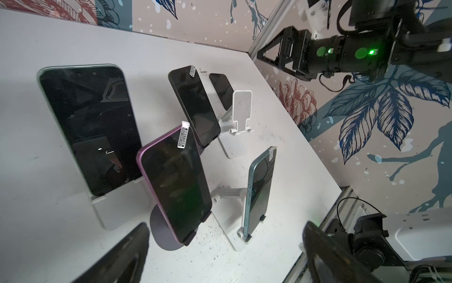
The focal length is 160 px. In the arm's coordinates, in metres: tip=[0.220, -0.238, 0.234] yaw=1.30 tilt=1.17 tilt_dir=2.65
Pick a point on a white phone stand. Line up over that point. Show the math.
White phone stand: pixel (240, 105)
Spot straight below the gripper: (156, 254)
Error right in the picture ~ 0.108 m
Error up in the picture ~ 0.271 m
Picture right, in the arm's axes = (cos(yaw), sin(yaw)) = (cos(1.30), sin(1.30)) = (0.267, 0.964)
Picture up, in the arm's axes = (-sin(yaw), cos(yaw)) = (-0.964, 0.267)
Move = error right * picture right + error up * picture up = 0.108 * (0.267, 0.964) + 0.271 * (-0.964, 0.267) = (-0.232, 0.176) m
Target = tip + move = (0.220, -0.238) + (-0.232, 0.176) = (-0.012, -0.062) m
Distance to move = sqrt((-0.232)**2 + 0.176**2) = 0.291 m
Already lined up (within 0.02 m)? 0.291 >= 0.02, so no
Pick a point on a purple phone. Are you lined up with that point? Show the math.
Purple phone: pixel (170, 166)
Spot straight below the gripper: (156, 254)
Error right in the picture ~ -0.026 m, after correcting for the viewing angle (in raw pixels, the point is right of the landing spot)
Error up in the picture ~ 0.071 m
Picture right, in the arm's axes = (cos(yaw), sin(yaw)) = (cos(1.30), sin(1.30)) = (0.267, 0.964)
Picture up, in the arm's axes = (-sin(yaw), cos(yaw)) = (-0.964, 0.267)
Move = error right * picture right + error up * picture up = -0.026 * (0.267, 0.964) + 0.071 * (-0.964, 0.267) = (-0.075, -0.006) m
Target = tip + move = (0.220, -0.238) + (-0.075, -0.006) = (0.145, -0.244) m
Distance to move = sqrt((-0.075)**2 + (-0.006)**2) = 0.075 m
Lined up (within 0.02 m)? 0.075 >= 0.02, so no
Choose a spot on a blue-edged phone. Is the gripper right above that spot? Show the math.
Blue-edged phone: pixel (259, 175)
Spot straight below the gripper: (156, 254)
Error right in the picture ~ 0.100 m
Error up in the picture ~ 0.085 m
Picture right, in the arm's axes = (cos(yaw), sin(yaw)) = (cos(1.30), sin(1.30)) = (0.267, 0.964)
Picture up, in the arm's axes = (-sin(yaw), cos(yaw)) = (-0.964, 0.267)
Move = error right * picture right + error up * picture up = 0.100 * (0.267, 0.964) + 0.085 * (-0.964, 0.267) = (-0.055, 0.119) m
Target = tip + move = (0.220, -0.238) + (-0.055, 0.119) = (0.165, -0.119) m
Distance to move = sqrt((-0.055)**2 + 0.119**2) = 0.131 m
Lined up (within 0.02 m)? 0.131 >= 0.02, so no
